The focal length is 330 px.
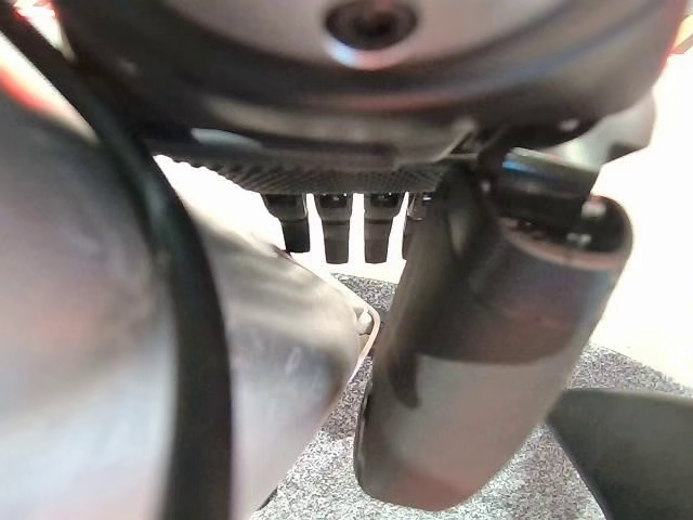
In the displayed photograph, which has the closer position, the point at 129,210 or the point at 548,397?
the point at 129,210

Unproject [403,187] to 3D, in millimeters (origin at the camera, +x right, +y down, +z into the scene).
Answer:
(12, -24, 92)

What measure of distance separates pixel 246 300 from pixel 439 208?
7.1 centimetres

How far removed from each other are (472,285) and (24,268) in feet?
0.29

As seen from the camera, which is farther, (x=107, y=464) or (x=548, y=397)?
(x=548, y=397)

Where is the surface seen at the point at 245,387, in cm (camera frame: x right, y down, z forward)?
(-3.8, 3.6, 10.7)

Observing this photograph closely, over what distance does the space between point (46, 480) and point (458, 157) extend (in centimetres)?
9.6

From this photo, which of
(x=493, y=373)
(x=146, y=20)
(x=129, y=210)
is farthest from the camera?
(x=493, y=373)

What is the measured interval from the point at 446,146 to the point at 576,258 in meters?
0.04

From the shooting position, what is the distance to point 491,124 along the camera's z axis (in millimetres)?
61

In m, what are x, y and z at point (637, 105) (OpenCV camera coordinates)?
(0.052, -0.032, 0.062)

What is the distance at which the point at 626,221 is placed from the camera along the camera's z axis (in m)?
0.07

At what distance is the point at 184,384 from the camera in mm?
75

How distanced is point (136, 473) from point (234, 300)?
0.05 metres

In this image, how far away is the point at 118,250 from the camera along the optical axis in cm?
6.4

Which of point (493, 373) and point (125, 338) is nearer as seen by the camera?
point (125, 338)

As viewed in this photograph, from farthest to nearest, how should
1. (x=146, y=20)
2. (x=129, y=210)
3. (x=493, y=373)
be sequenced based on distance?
(x=493, y=373) → (x=129, y=210) → (x=146, y=20)

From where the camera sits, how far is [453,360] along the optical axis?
3.73 inches

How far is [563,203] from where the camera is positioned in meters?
0.07

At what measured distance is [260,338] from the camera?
0.12m

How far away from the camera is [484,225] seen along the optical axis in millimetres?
79

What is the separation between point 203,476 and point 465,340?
79 mm

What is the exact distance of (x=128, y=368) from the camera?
0.06 m
